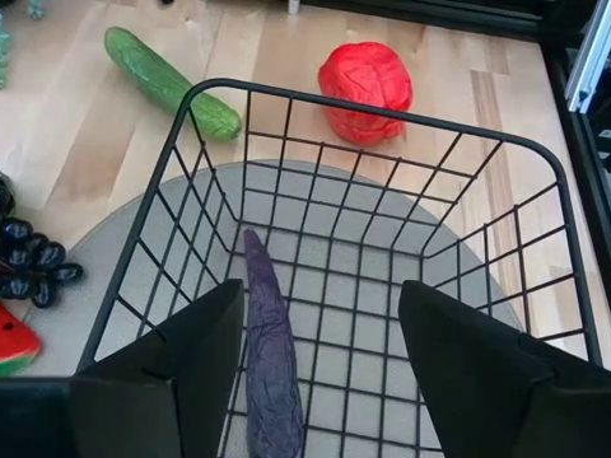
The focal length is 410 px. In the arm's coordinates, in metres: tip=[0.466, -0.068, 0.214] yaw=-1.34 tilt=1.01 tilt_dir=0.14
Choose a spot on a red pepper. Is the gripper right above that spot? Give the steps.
Red pepper: pixel (365, 88)
Going straight down, the gripper lands at: (263, 441)
Gap right in the image ≈ 0.073 m
Gap up in the image ≈ 0.258 m
Image right, in the arm's axes = (cos(yaw), sin(yaw)) = (cos(-1.34), sin(-1.34)) = (0.229, -0.973)
Image up, in the arm's axes = (-sin(yaw), cos(yaw)) = (0.973, 0.229)
Move = gap right × image right + gap up × image up = 0.073 × (0.229, -0.973) + 0.258 × (0.973, 0.229) = (0.268, -0.012) m
Target = tip + move = (0.466, -0.068) + (0.268, -0.012) = (0.734, -0.080) m
Distance to move = √(0.268² + (-0.012)²) = 0.268 m
Lined up (within 0.02 m)? 0.268 ≥ 0.02, so no
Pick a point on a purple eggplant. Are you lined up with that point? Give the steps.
Purple eggplant: pixel (269, 344)
Going straight down, the gripper lands at: (263, 441)
Gap right in the image ≈ 0.001 m
Gap up in the image ≈ 0.055 m
Image right, in the arm's axes = (cos(yaw), sin(yaw)) = (cos(-1.34), sin(-1.34)) = (0.229, -0.973)
Image up, in the arm's axes = (-sin(yaw), cos(yaw)) = (0.973, 0.229)
Move = gap right × image right + gap up × image up = 0.001 × (0.229, -0.973) + 0.055 × (0.973, 0.229) = (0.054, 0.012) m
Target = tip + move = (0.466, -0.068) + (0.054, 0.012) = (0.520, -0.056) m
Distance to move = √(0.054² + 0.012²) = 0.055 m
Lined up (within 0.02 m)? 0.055 ≥ 0.02, so no
